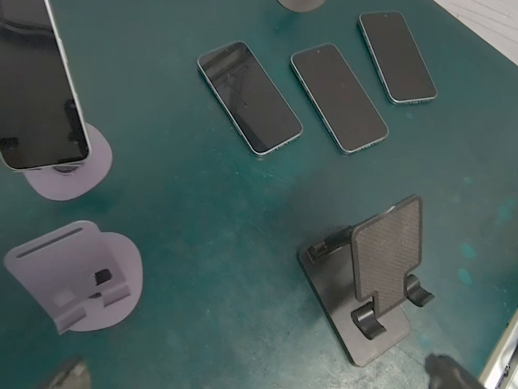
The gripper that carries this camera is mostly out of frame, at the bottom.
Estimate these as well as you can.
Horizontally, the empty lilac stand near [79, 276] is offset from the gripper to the left.
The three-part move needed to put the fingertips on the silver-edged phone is 19 cm to the left, 4 cm up and 21 cm forward.
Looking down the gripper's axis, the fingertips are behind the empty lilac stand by 14 cm.
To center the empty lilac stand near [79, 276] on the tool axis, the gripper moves 13 cm to the left and 9 cm down.
